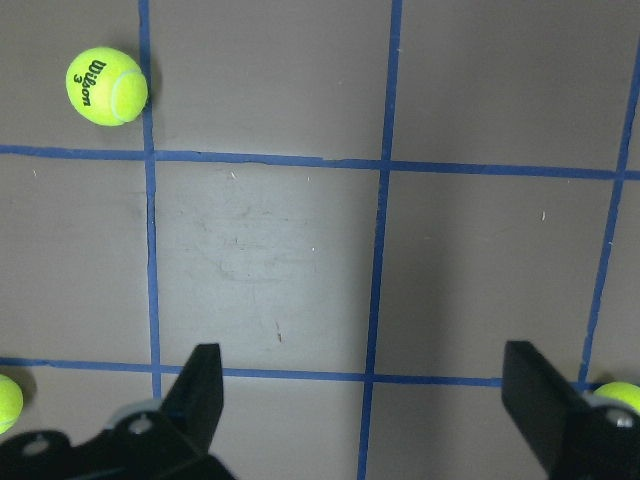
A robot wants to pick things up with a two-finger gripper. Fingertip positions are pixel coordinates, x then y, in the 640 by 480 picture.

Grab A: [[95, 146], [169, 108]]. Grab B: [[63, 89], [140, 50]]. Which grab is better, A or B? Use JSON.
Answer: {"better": "B", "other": "slips"}

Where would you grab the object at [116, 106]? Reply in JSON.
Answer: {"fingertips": [[105, 136], [116, 37]]}

